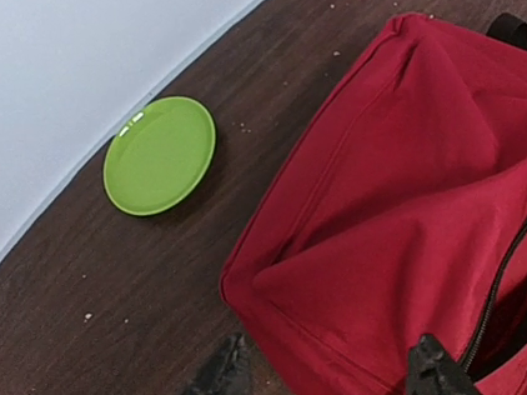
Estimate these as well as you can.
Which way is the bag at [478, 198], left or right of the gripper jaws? Right.
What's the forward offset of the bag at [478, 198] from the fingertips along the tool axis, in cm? 10.6 centimetres.
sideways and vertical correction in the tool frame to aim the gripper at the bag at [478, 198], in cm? Right: 7.5 centimetres, down: 2.3 centimetres.
